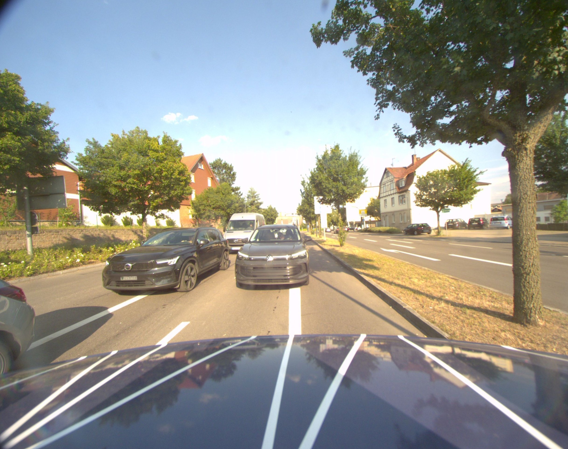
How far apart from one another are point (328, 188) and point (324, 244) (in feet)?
22.0

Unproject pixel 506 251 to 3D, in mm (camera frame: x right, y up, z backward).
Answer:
(11736, -1416, -10646)

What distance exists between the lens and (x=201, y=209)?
24.9 meters

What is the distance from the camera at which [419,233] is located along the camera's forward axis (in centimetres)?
2452

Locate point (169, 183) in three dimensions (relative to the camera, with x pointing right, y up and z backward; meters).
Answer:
(-8.05, 2.90, -15.43)

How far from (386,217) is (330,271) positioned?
38014 mm

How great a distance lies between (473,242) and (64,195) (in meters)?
24.6

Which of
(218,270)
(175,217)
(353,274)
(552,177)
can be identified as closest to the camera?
(353,274)

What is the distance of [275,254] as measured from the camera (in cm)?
498

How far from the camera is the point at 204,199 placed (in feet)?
82.3

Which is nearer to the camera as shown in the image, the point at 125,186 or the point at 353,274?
the point at 353,274

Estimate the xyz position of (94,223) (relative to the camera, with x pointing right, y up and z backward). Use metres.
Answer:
(-19.52, 0.10, -22.80)

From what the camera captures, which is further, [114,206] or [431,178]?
[431,178]

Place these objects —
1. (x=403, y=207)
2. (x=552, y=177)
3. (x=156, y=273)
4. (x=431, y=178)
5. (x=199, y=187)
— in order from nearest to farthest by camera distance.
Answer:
(x=156, y=273)
(x=552, y=177)
(x=431, y=178)
(x=403, y=207)
(x=199, y=187)

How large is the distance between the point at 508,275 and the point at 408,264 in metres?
2.77

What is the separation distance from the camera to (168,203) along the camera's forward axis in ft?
59.3

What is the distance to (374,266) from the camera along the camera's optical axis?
7565 mm

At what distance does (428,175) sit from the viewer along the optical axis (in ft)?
71.9

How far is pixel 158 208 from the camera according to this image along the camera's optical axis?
60.0 feet

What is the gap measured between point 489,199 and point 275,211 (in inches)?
2741

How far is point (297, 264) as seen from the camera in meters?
4.84

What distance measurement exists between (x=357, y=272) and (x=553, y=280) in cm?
503

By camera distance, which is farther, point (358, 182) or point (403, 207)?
point (403, 207)
